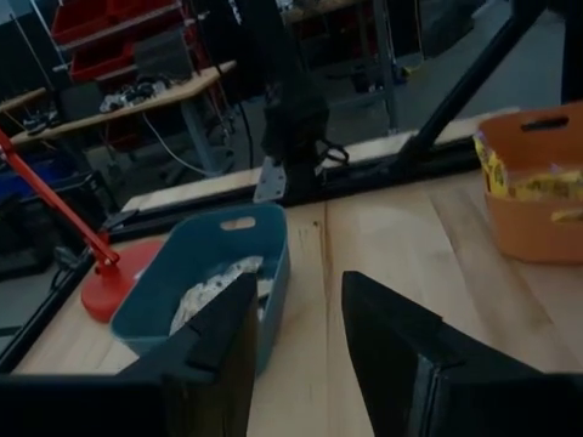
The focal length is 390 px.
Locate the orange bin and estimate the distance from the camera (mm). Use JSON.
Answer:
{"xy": [560, 182], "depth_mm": 431}

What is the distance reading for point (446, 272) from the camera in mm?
409

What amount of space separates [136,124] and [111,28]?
0.78 m

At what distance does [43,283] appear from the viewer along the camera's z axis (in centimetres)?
234.7

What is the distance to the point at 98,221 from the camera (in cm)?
229.4

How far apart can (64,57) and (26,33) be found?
50.1 centimetres

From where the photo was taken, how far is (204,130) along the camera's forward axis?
286.2cm

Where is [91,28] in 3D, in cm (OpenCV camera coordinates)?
(-163.1, -155.5, 307.6)

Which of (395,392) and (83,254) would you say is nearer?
(395,392)

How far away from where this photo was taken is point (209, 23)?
320.1 centimetres

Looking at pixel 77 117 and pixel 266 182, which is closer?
pixel 266 182

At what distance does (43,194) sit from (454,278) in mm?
512

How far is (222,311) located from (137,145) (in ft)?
11.94

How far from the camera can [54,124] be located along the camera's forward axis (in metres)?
2.74

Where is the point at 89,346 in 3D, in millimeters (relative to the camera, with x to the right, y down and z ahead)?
(-244, 155, 452)

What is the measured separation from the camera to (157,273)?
1.383ft

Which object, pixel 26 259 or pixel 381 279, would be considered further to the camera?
pixel 26 259

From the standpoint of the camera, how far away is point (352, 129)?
2809mm
